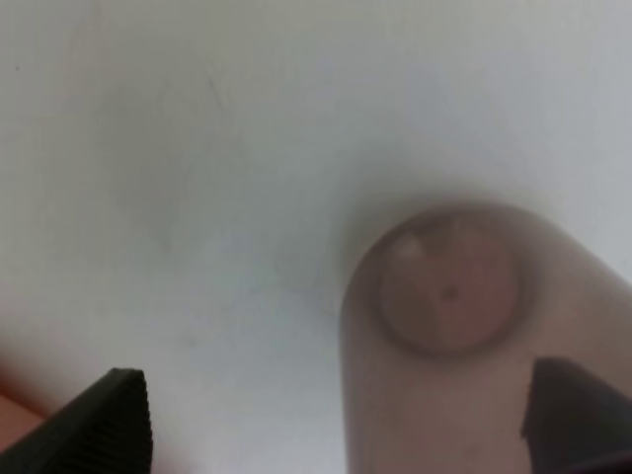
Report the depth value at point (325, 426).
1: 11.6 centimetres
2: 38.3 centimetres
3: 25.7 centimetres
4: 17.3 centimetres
4
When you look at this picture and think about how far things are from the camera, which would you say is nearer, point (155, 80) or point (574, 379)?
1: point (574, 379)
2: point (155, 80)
1
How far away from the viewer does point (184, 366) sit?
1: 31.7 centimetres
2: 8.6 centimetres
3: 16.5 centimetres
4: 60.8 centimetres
3
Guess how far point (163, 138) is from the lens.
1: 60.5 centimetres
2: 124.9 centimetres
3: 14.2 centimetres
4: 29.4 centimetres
3
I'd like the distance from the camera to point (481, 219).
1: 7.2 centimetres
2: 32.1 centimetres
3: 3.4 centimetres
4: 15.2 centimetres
4
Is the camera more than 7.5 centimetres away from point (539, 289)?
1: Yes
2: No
1
